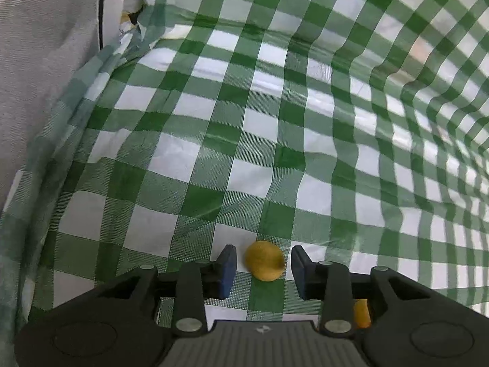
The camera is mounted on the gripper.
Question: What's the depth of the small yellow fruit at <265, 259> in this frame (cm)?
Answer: roughly 17 cm

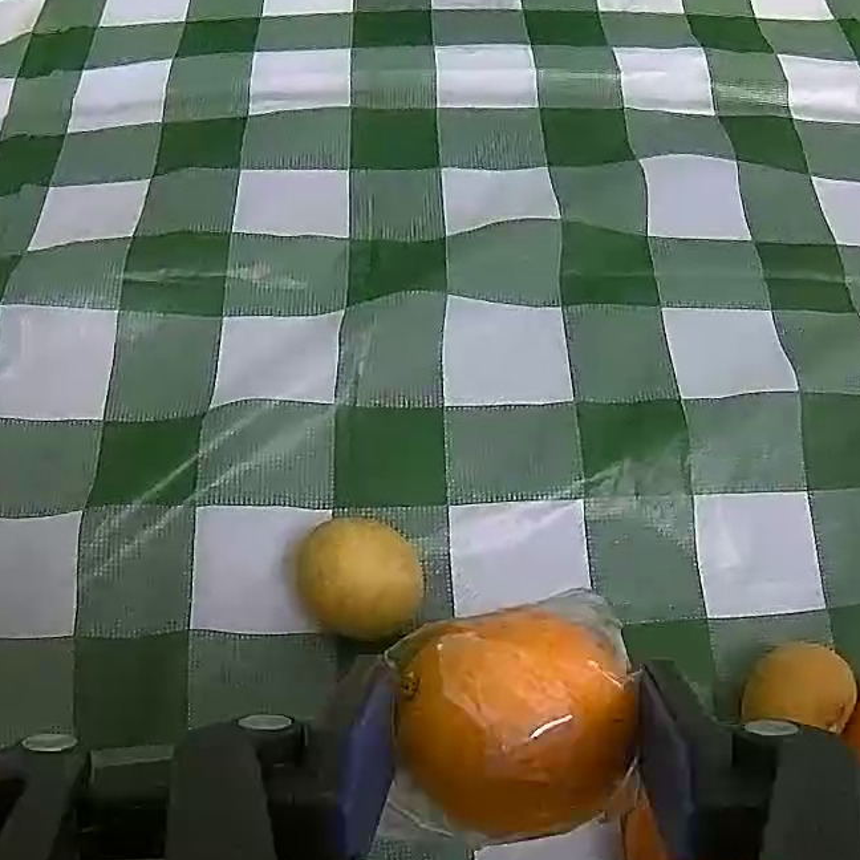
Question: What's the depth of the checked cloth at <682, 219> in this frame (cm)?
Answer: roughly 29 cm

